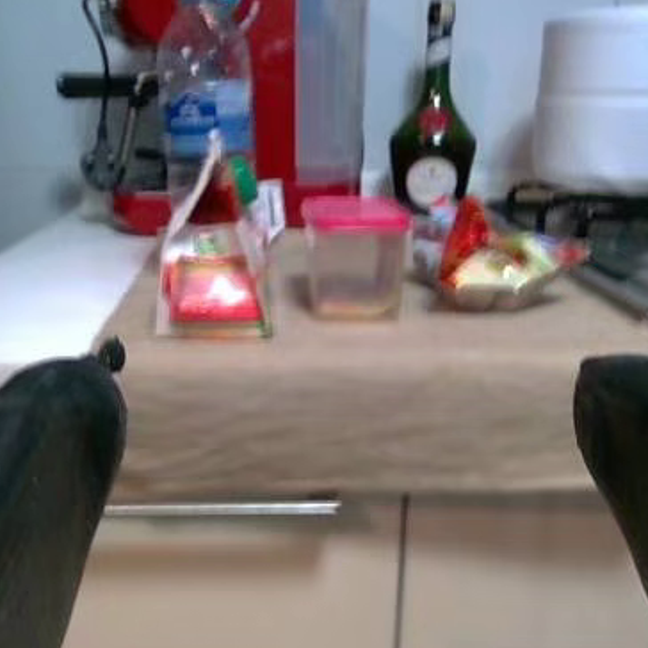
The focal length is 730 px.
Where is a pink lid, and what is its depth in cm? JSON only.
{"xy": [326, 216], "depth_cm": 43.7}
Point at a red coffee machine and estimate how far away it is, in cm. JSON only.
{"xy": [303, 13], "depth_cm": 66.0}
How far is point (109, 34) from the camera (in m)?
0.717
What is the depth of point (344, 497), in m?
0.418
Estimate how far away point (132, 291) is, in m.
0.507
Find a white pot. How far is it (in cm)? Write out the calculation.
Location: (611, 145)
Edges: (630, 95), (630, 193)
Apparent span = 193 - 95 = 98 px
Real span: about 8.9 cm
Distance = focal length * real span / apparent span = 730 * 8.9 / 98 = 66.3 cm
